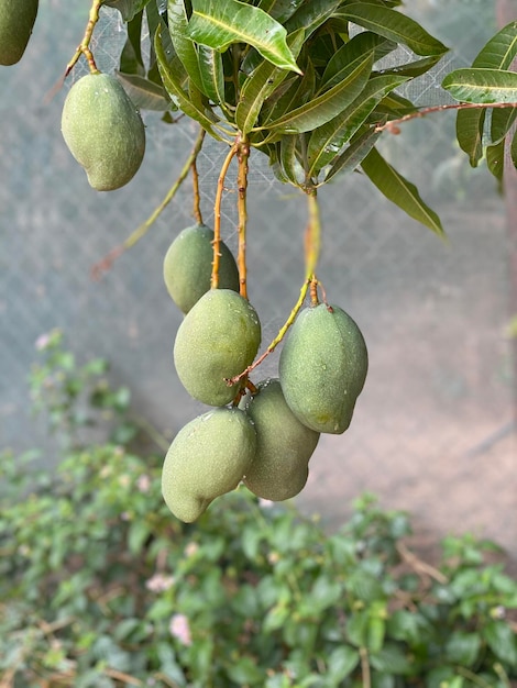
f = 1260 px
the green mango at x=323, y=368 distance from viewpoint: 1.032m.
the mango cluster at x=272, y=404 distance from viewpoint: 1.074m.
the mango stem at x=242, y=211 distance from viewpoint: 1.038m.
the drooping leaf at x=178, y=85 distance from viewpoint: 1.065m.
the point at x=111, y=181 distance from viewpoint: 1.084m.
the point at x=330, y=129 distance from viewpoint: 1.052m.
